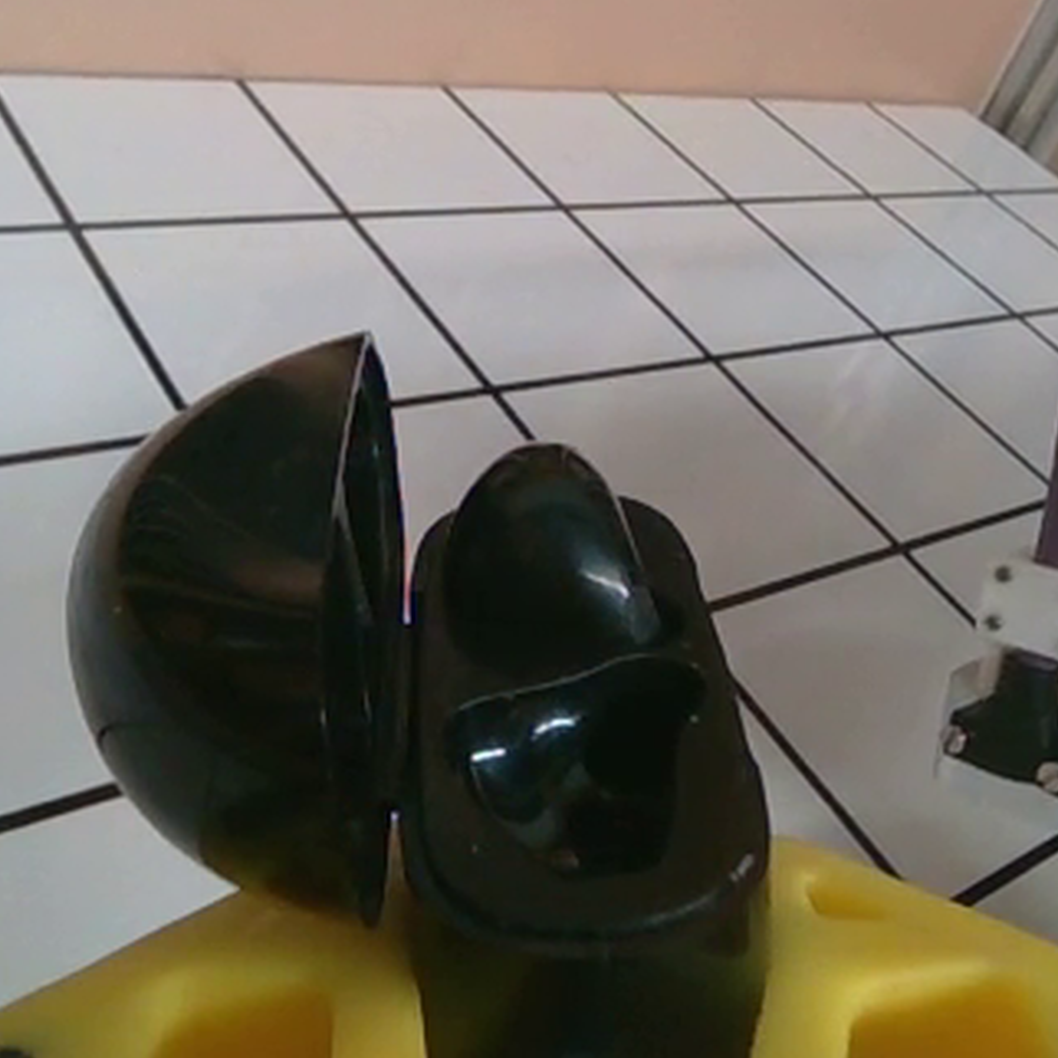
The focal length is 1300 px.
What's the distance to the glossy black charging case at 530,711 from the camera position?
Around 7.6 cm
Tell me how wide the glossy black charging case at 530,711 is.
Around 4.6 cm
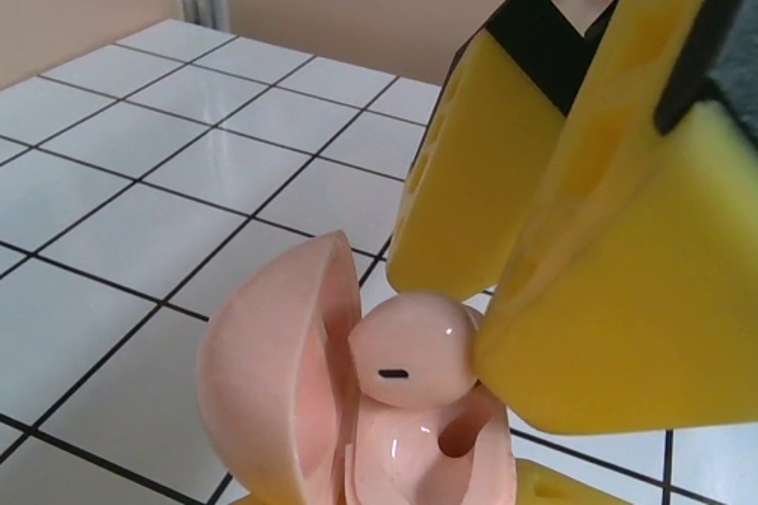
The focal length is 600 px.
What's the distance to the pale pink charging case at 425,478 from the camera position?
Around 7.5 cm
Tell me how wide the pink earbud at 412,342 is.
Around 1.5 cm
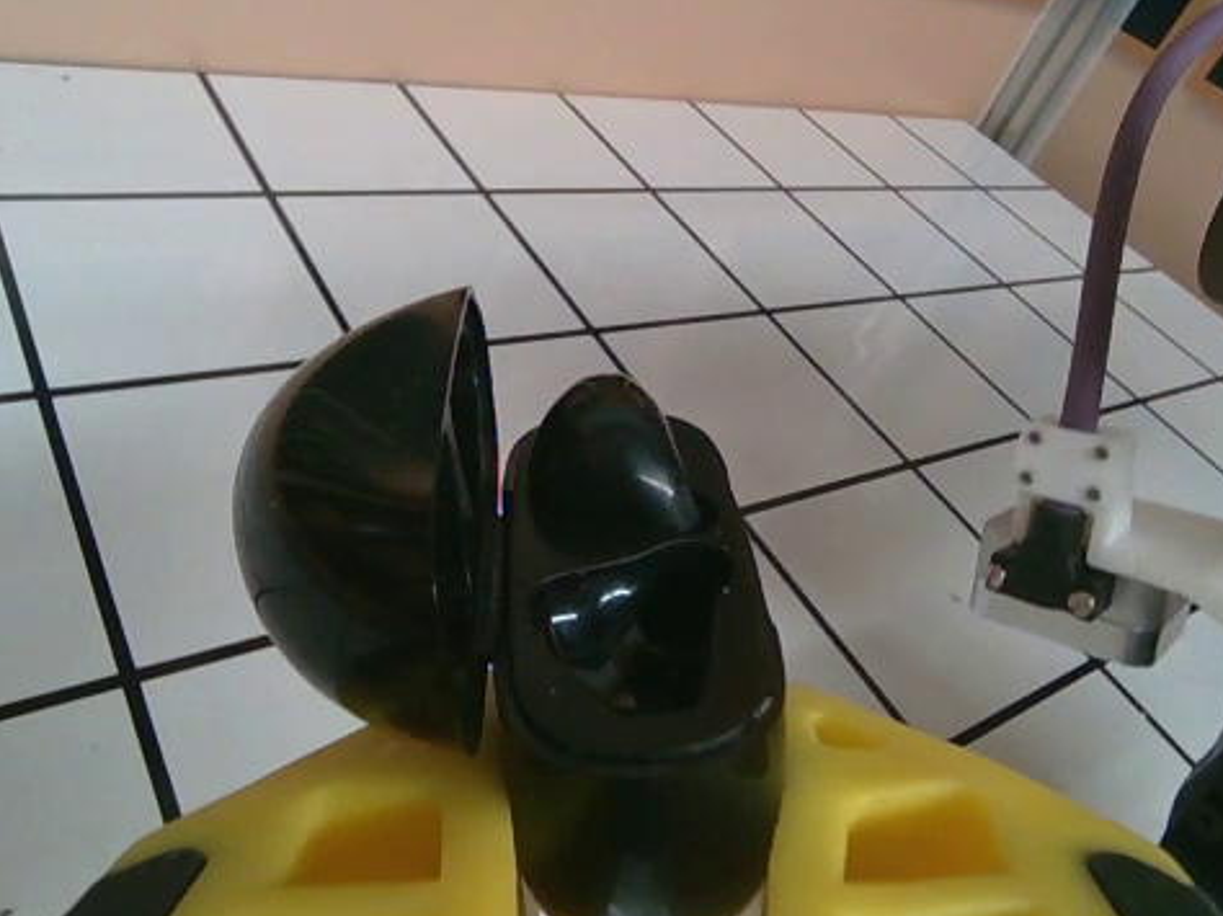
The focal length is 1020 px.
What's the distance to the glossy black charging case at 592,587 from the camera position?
Around 7.5 cm
